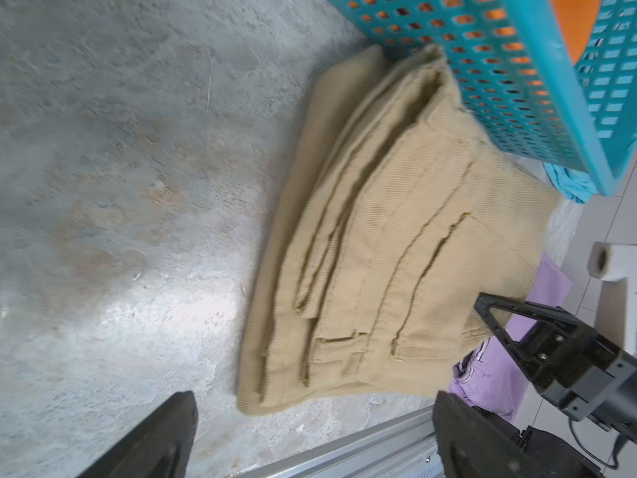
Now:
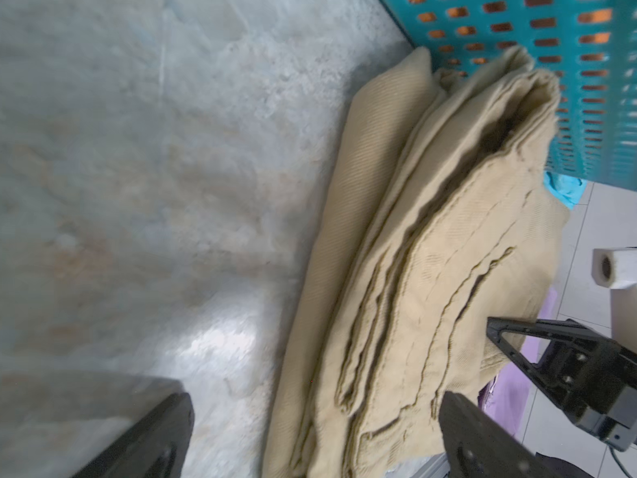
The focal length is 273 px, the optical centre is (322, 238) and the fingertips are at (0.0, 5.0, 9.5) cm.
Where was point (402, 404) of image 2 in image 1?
[357, 328]
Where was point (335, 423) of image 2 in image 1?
[292, 320]
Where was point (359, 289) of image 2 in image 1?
[309, 221]
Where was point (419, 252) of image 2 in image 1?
[361, 202]
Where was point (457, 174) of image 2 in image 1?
[388, 142]
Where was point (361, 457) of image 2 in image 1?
[315, 355]
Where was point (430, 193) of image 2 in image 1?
[366, 156]
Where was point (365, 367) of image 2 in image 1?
[317, 285]
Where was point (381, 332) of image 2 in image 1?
[332, 261]
